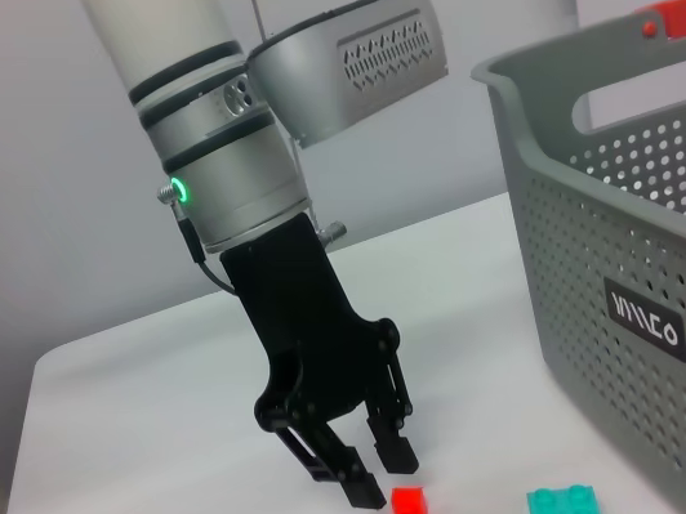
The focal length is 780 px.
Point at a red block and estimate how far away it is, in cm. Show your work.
Pixel: (409, 505)
Opposite edges: (392, 507), (426, 505)
Size in pixels = √((426 − 392)² + (507 − 505)²) = 34 px
Real size ≈ 1.7 cm
Depth = focal length × real size ÷ size in pixels = 780 × 1.7 ÷ 34 = 39.0 cm
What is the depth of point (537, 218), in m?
0.42
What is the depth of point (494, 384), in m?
0.50
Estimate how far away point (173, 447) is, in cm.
54.0
